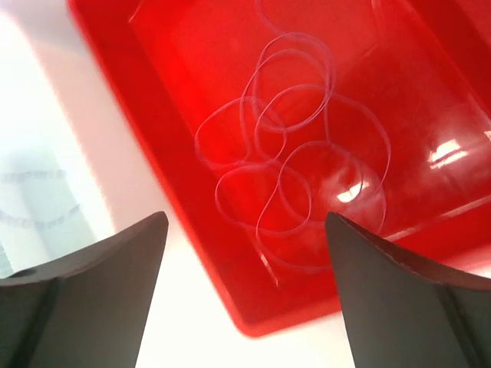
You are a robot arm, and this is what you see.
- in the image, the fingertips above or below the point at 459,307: Above.
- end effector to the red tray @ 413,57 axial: 0.165 meters.
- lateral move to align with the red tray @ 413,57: 0.143 meters right.
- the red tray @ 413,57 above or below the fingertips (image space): Above.
